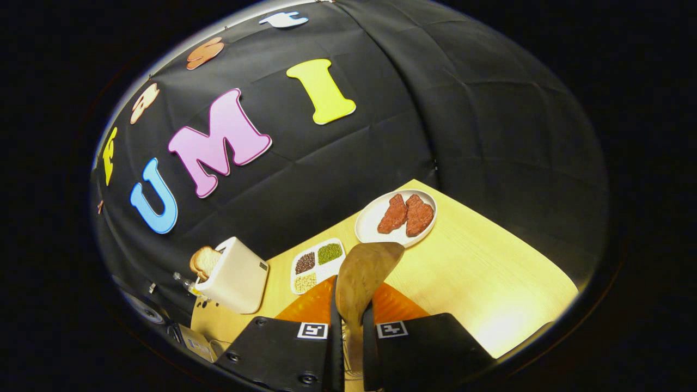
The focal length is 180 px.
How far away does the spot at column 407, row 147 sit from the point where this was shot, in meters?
0.687

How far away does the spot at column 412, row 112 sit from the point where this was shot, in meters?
0.643

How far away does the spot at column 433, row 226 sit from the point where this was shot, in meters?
0.341

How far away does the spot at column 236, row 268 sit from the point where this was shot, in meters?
0.356

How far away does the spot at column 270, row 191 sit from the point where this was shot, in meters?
0.562

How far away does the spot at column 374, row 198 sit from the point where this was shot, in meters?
0.707

